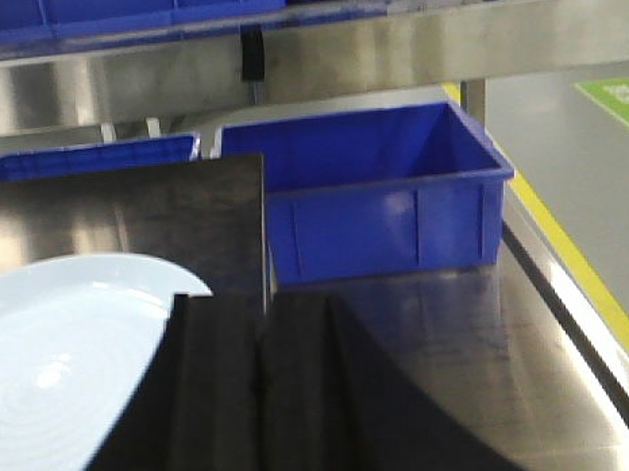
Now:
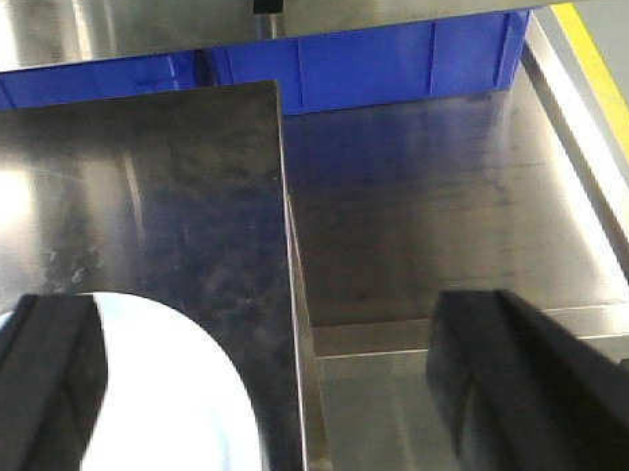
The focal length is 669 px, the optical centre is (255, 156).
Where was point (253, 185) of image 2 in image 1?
[236, 208]
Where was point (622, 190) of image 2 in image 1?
[613, 345]
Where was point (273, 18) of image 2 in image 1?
[257, 85]
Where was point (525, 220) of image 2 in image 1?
[520, 374]
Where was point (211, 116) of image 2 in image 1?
[204, 173]
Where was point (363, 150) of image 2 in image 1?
[358, 314]
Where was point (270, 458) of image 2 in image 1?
hidden
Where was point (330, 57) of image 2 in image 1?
[323, 224]
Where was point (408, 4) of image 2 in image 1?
[365, 75]
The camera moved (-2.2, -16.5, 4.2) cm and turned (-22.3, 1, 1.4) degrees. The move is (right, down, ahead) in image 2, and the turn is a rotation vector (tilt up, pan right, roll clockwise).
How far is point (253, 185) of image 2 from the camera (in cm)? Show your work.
Match in image 1: (236, 208)
Lens distortion: small
With the camera's turn undone = (236, 208) rotated by (22.3, -1, -1.4) degrees = (221, -59)
Disparity in y = -59 - 185 = -244 px
Pixels from centre = -59 - 156 = -215 px
Depth = (focal length · move down - pixels from centre · move ahead) / disparity = (669 · (-16.5) - (-215) · 4.2) / (-244) = (-11038.5 - (-903)) / (-244) = -10135.5 / (-244) = 41.5 cm
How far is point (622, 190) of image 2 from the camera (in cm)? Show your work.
Match in image 1: (613, 345)
Lens distortion: small
With the camera's turn undone = (613, 345) rotated by (22.3, -1, -1.4) degrees = (589, 71)
Disparity in y = 71 - 190 = -119 px
Pixels from centre = 71 - 156 = -85 px
Depth = (focal length · move down - pixels from centre · move ahead) / disparity = (669 · (-16.5) - (-85) · 4.2) / (-119) = (-11038.5 - (-357)) / (-119) = -10681.5 / (-119) = 89.8 cm
